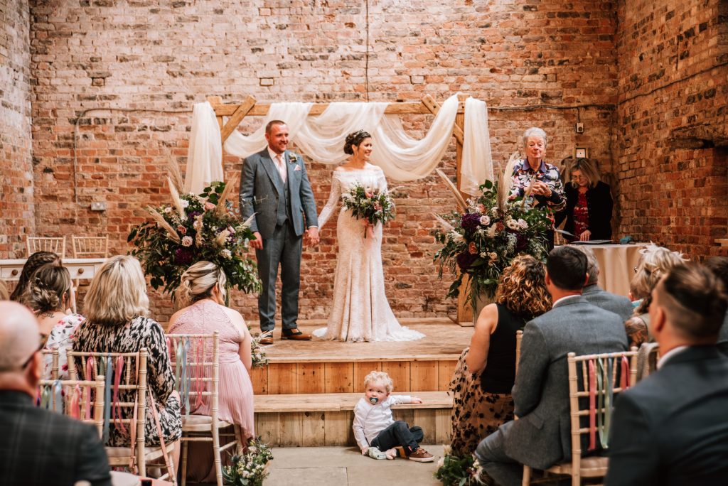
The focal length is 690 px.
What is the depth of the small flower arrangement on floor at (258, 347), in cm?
452.7
